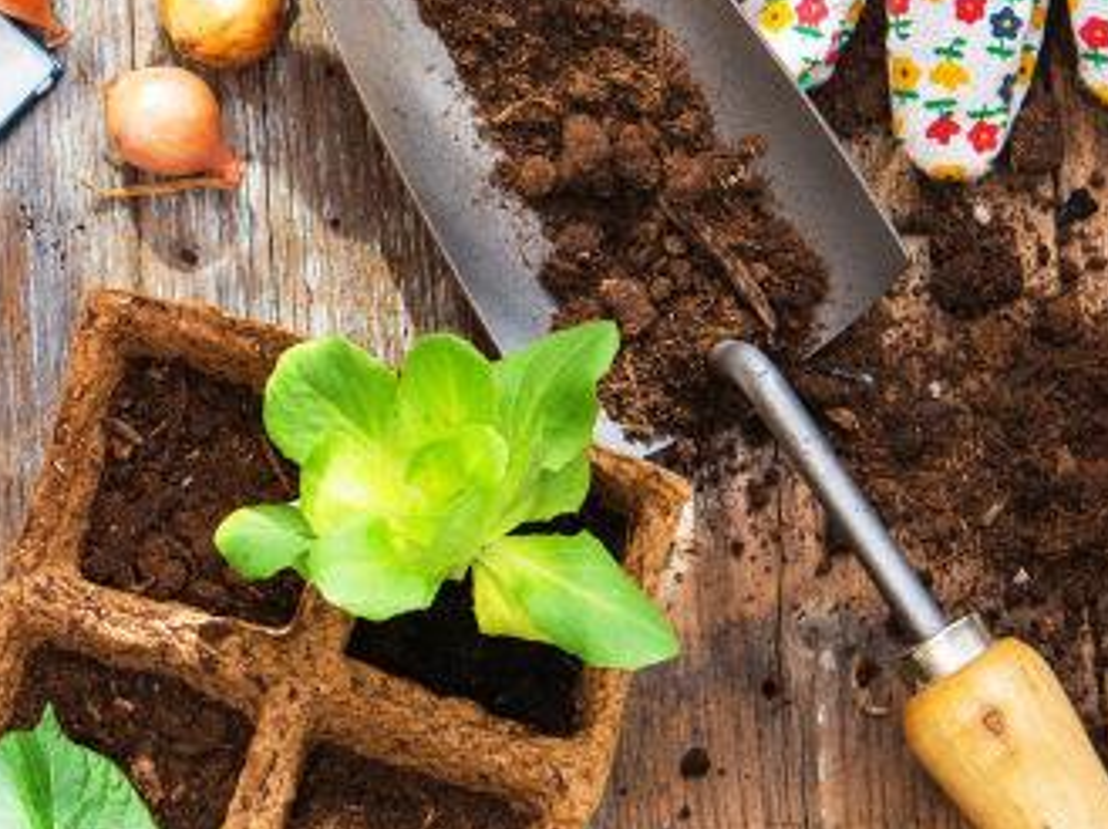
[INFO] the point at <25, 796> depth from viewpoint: 1078 millimetres
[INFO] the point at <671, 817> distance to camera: 1178 millimetres
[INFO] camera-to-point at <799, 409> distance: 1155 millimetres
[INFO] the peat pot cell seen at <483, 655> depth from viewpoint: 1112 millimetres
